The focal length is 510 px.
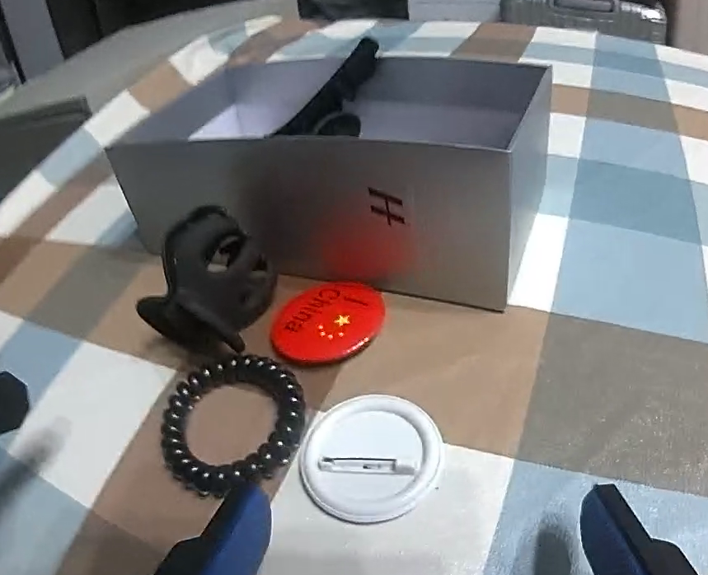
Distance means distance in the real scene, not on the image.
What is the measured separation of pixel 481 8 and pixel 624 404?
66.29 inches

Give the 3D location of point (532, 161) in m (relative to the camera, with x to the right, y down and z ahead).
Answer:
(0.065, -0.049, 0.179)

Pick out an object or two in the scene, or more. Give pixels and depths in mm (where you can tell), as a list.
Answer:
- black coiled hair tie (232,424)
- red badge (328,324): 180 mm
- grey box (332,212): 181 mm
- white badge (370,455): 143 mm
- black hair clip (208,286): 174 mm

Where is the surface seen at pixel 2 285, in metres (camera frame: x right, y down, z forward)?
(-0.231, -0.010, 0.275)

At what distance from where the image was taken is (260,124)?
11.26 inches

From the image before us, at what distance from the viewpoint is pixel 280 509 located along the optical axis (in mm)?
137

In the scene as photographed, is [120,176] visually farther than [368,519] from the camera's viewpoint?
Yes

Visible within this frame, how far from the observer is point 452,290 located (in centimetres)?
18.1

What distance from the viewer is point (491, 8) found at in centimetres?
145.9

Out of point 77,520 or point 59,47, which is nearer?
point 77,520

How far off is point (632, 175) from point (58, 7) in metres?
2.98

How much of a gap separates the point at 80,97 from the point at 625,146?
1.524 ft

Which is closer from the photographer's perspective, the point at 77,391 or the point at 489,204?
the point at 489,204

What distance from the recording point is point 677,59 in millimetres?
392

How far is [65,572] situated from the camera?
0.13 metres

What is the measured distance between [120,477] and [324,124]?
0.552ft

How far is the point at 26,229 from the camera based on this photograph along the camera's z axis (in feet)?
1.08

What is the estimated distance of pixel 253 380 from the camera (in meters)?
0.17
